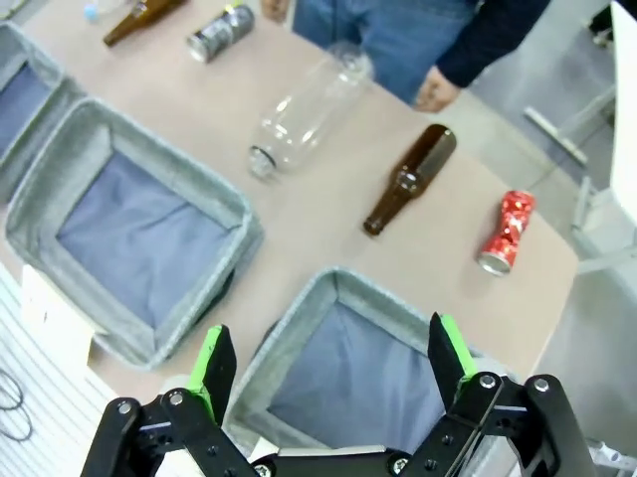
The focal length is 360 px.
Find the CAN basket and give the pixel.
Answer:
(295, 333)

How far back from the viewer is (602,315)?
4.719 feet

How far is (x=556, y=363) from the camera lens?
1346 mm

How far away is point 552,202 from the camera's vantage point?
160.7cm

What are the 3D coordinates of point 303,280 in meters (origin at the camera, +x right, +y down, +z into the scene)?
(-0.020, 0.045, 0.458)

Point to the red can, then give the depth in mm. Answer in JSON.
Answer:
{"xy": [506, 232], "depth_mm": 468}

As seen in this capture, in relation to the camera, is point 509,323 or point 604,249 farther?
point 604,249

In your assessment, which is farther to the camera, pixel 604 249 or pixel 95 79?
pixel 604 249

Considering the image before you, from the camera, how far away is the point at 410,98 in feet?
2.430

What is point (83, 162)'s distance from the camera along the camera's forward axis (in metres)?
0.423

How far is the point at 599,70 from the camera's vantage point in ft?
6.422

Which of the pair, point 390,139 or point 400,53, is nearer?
point 390,139

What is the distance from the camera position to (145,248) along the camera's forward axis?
43.6 centimetres

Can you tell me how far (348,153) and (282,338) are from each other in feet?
0.907

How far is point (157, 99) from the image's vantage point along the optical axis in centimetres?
49.3

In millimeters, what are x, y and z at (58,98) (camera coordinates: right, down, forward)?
(-362, -203, 383)

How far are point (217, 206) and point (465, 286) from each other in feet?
1.156

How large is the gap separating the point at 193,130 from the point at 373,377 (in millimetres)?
420

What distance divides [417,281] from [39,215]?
530 millimetres
